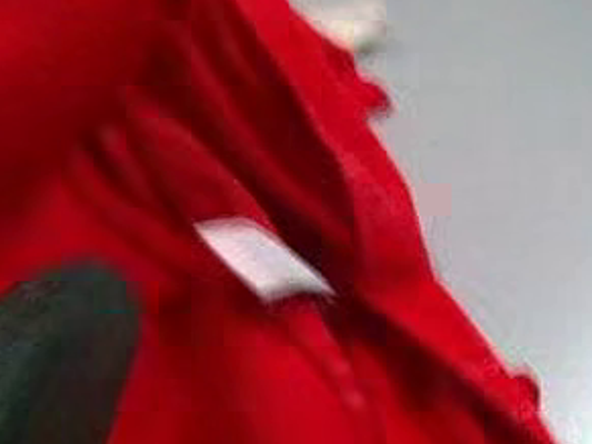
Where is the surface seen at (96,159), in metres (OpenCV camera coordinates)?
(-0.048, -0.015, 0.204)

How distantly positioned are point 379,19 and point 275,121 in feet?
0.94

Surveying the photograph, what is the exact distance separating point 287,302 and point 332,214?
0.165 feet

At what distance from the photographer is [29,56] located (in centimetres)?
18.3

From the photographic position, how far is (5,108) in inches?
7.13

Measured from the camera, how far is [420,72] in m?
0.46

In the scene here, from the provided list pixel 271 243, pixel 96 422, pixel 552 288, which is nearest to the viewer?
pixel 96 422

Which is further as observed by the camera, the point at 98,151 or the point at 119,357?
the point at 98,151

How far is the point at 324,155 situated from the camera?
0.711 feet

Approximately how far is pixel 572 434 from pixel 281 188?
0.336 feet

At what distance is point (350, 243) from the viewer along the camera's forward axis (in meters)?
0.22

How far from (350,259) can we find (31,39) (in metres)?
0.09

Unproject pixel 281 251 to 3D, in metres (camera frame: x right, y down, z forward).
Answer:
(-0.003, 0.006, 0.172)

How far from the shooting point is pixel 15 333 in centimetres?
7.6

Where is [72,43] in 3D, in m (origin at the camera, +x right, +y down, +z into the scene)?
(-0.050, -0.040, 0.191)

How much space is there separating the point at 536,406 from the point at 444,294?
46mm

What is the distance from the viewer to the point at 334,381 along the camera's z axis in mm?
172

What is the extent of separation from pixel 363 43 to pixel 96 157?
0.30 m

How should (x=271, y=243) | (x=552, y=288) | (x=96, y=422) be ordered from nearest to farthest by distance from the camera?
(x=96, y=422), (x=271, y=243), (x=552, y=288)

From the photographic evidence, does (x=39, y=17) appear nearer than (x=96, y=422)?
No

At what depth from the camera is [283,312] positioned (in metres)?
0.18

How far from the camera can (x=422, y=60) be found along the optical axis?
0.48m
